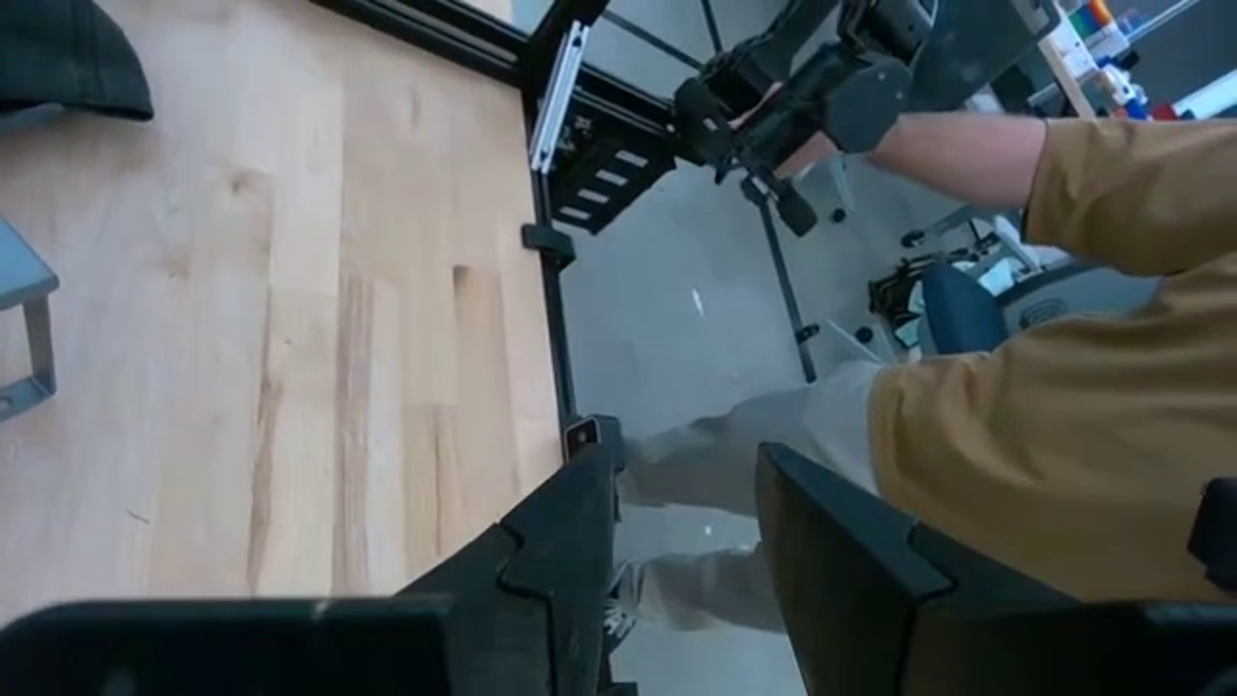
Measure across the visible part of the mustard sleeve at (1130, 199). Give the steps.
Physical size ≈ 12.8 cm
Edges: (1130, 122), (1130, 273)
Size in the image = 273 − 122 = 151 px
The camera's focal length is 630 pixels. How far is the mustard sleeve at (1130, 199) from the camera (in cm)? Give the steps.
Depth = focal length × physical size ÷ size in the image = 630 × 12.8 ÷ 151 = 53.4 cm
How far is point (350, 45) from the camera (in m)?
0.578
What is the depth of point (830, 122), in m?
0.533
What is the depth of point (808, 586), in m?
0.083
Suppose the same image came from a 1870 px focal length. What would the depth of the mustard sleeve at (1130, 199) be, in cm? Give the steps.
Depth = focal length × physical size ÷ size in the image = 1870 × 12.8 ÷ 151 = 158.5 cm
